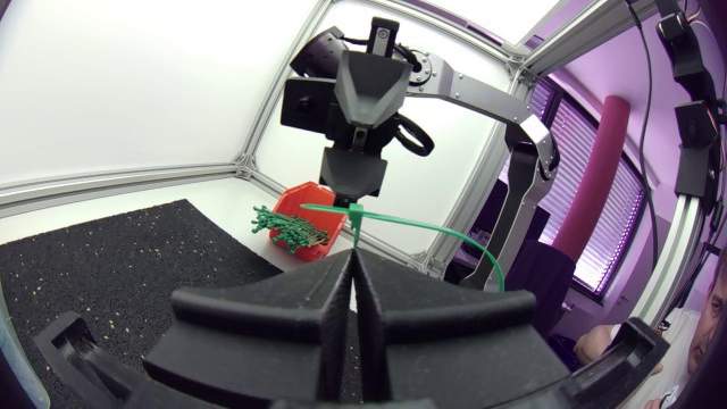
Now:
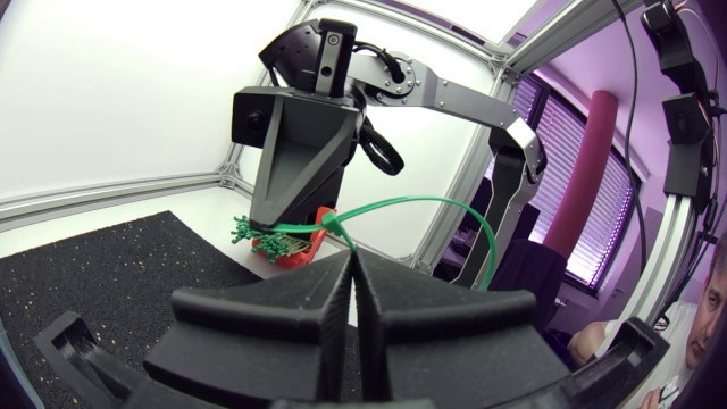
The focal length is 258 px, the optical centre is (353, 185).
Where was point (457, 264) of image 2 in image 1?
[468, 263]
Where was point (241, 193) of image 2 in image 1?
[257, 185]
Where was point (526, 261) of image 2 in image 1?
[536, 263]
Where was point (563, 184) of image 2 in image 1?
[574, 188]
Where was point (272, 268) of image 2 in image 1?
[288, 260]
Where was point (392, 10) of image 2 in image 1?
[410, 7]
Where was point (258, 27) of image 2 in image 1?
[279, 20]
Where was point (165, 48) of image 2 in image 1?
[186, 36]
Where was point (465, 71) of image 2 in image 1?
[483, 70]
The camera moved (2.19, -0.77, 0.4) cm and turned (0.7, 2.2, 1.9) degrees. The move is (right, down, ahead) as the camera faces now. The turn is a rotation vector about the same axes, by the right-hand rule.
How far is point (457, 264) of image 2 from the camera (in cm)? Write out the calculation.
Match in image 1: (468, 263)
Lens distortion: too large to triangulate
Estimated depth ≈ 123.6 cm
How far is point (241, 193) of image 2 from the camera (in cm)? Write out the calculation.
Match in image 1: (257, 185)
Lens distortion: too large to triangulate
Estimated depth ≈ 82.4 cm
